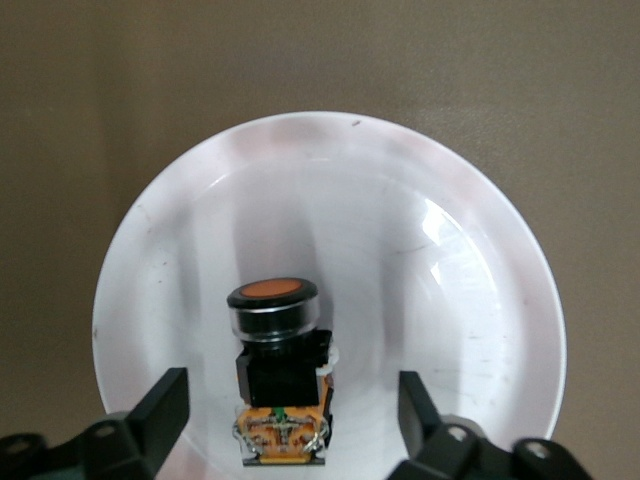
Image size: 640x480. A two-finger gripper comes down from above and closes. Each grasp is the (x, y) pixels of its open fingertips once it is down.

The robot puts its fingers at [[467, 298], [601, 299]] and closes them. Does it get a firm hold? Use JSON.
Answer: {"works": true}

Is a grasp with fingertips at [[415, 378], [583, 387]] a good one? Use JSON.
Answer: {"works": false, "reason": "off_balance"}

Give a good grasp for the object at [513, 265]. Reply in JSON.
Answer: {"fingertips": [[415, 232], [591, 230]]}

